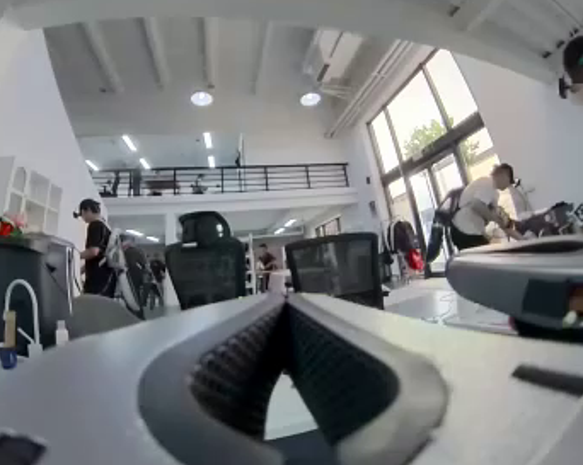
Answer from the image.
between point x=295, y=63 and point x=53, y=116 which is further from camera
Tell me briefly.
I'd go with point x=295, y=63.
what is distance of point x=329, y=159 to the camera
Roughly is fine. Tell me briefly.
It's 7.1 metres away.
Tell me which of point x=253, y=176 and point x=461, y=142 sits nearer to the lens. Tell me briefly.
Point x=461, y=142 sits closer.
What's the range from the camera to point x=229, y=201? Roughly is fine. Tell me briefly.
I'd estimate 6.1 metres.
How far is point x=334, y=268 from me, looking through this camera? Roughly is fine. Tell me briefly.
The camera is 1.3 metres from point x=334, y=268.
